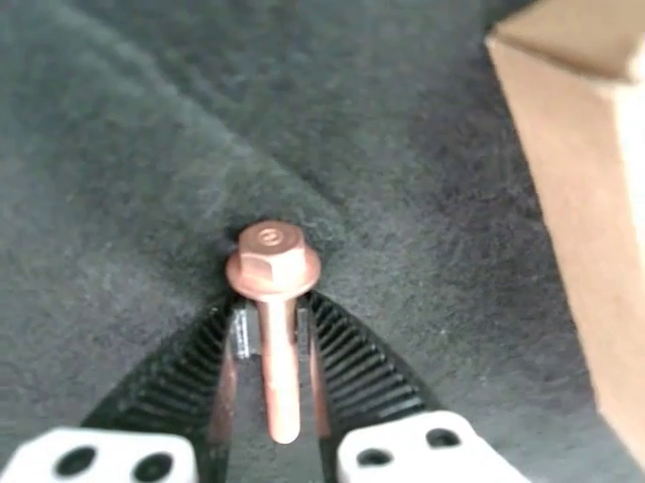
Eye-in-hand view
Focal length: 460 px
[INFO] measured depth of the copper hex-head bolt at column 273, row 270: 11 cm
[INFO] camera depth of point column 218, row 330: 11 cm
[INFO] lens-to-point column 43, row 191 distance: 11 cm
